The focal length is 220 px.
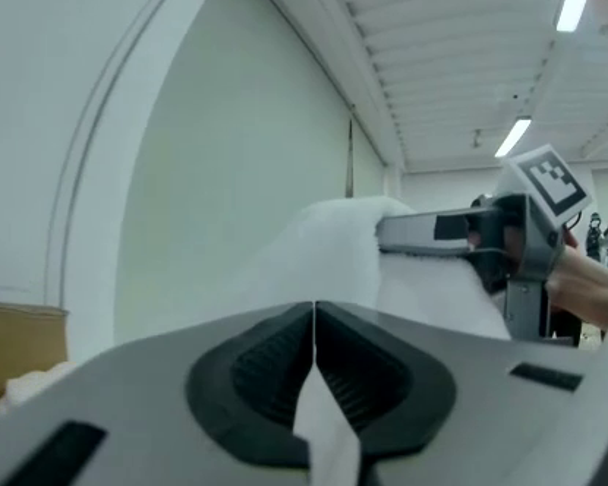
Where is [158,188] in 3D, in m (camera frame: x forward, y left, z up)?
(0.537, 0.404, 0.136)

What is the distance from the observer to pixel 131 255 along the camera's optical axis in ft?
1.594

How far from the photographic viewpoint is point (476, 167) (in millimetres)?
3196

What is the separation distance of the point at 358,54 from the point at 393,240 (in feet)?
6.470

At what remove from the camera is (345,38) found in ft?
3.821

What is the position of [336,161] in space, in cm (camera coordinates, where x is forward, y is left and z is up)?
(162.7, -25.4, 63.3)

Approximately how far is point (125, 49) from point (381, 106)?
249.0 cm

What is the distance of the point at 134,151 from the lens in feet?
1.097

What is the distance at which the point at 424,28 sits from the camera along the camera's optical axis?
108.2cm

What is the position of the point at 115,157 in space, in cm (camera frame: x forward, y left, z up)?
(30.7, 34.4, 13.6)

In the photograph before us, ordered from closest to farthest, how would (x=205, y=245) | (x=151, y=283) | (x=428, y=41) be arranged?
(x=151, y=283)
(x=205, y=245)
(x=428, y=41)

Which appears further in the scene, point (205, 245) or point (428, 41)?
point (428, 41)

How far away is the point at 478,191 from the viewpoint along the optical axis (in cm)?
325.8

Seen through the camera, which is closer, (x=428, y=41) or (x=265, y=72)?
(x=265, y=72)

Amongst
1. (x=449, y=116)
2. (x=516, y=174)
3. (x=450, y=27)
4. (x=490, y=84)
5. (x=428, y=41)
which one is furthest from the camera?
(x=449, y=116)

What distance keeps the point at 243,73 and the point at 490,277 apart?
1.026 m

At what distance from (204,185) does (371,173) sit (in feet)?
7.781

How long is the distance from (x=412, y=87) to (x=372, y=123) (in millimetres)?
614

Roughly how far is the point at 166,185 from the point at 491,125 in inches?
144.89

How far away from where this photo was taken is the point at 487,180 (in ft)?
10.432

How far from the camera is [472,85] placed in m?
1.578

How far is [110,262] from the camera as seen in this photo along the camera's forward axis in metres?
0.329
